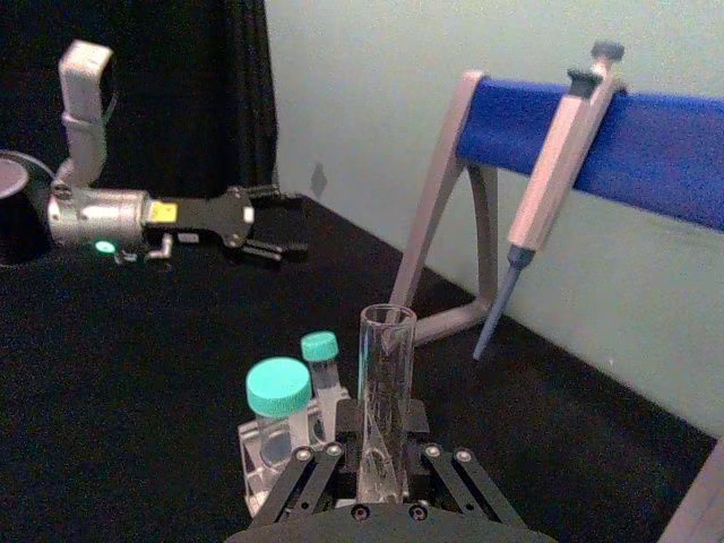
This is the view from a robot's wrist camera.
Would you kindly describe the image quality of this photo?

The photo is somewhat grainy and soft, with visible noise in the dark areas.

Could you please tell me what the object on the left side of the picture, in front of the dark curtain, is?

A robot arm with a gripper

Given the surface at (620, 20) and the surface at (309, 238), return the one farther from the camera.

the surface at (309, 238)

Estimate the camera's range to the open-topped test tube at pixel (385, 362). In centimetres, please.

13.6 cm

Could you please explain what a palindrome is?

A palindrome is a word or phrase that reads the same forwards and backwards, such as "level".

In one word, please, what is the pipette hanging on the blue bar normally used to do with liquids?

Transferring

